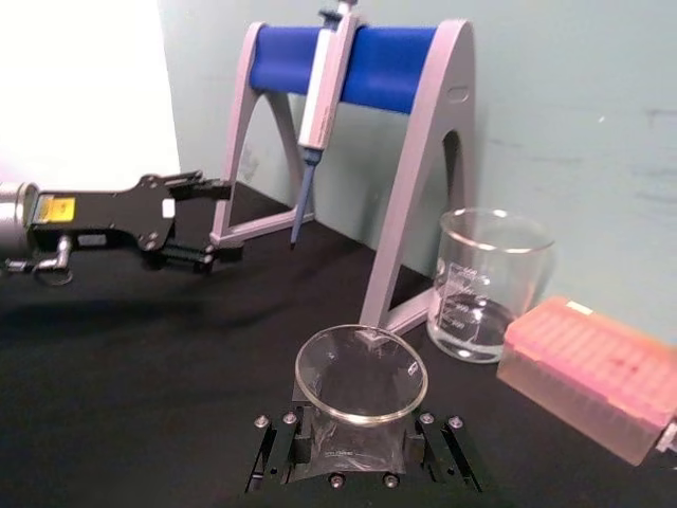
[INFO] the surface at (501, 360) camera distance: 35.4 centimetres
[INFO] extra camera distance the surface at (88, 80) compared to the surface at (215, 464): 60.4 centimetres
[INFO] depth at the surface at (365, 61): 37.4 centimetres
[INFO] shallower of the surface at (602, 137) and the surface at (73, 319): the surface at (602, 137)
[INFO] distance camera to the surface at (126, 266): 50.7 centimetres
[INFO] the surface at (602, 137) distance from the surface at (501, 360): 20.2 centimetres
